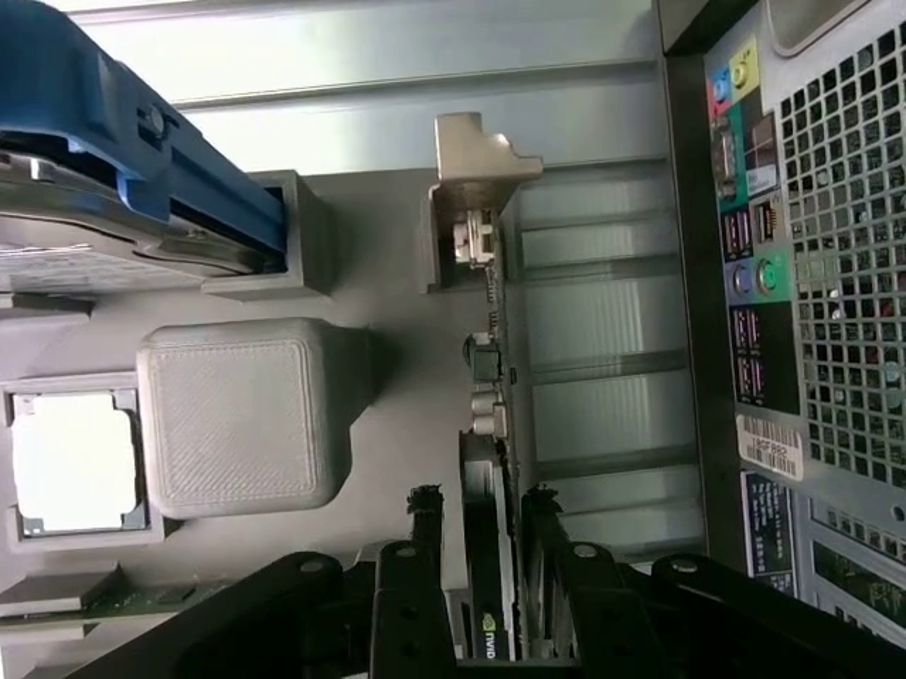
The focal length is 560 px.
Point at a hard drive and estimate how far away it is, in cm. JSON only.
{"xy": [140, 154], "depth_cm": 8.9}
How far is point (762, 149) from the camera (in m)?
0.181
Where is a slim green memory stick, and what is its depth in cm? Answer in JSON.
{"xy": [113, 604], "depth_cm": 20.1}
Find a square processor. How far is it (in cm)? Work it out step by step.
Pixel: (75, 460)
Edges: (71, 393), (78, 530)
Size in the image = sqrt((78 - 71)^2 + (530 - 393)^2) = 137 px
Physical size ≈ 5.1 cm
Distance = focal length * physical size / size in the image = 560 * 5.1 / 137 = 20.8 cm
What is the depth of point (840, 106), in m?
0.148
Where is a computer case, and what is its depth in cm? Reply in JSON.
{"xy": [821, 283], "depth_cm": 16.1}
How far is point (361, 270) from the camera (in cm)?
21.9
